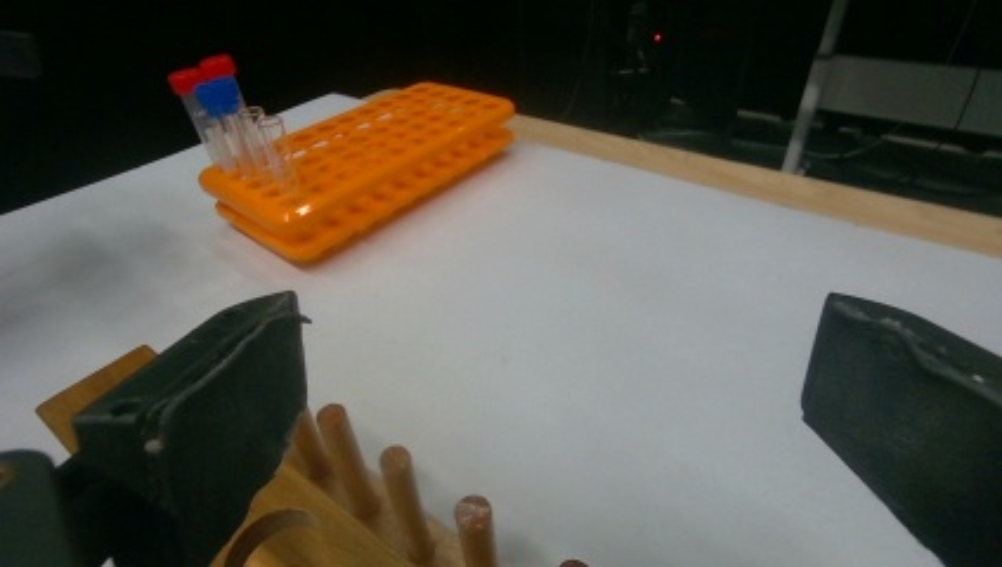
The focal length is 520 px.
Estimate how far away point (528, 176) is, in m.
0.45
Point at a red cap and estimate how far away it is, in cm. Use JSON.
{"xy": [185, 76], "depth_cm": 33.4}
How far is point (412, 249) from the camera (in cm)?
37.1
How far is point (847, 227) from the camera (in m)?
0.36
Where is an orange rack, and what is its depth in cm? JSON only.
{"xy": [388, 152], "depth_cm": 39.7}
